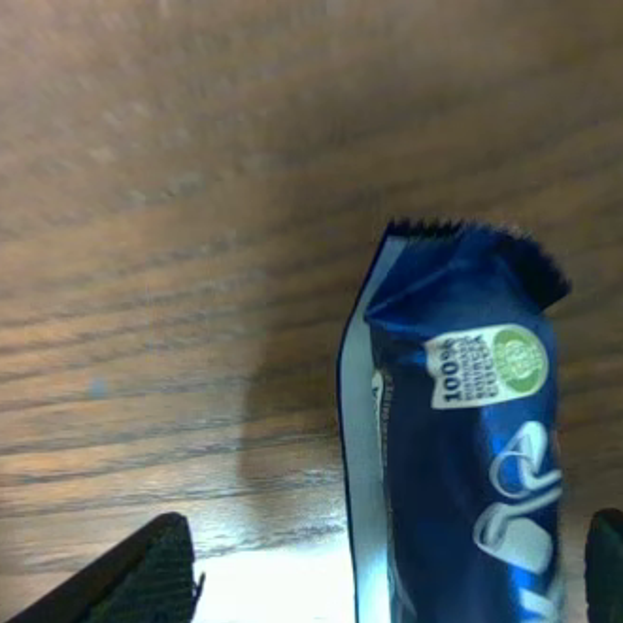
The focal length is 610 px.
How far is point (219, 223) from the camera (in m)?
0.112
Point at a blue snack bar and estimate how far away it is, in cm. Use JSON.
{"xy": [448, 348], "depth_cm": 8.3}
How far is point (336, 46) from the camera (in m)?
0.107
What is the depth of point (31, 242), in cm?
11.5
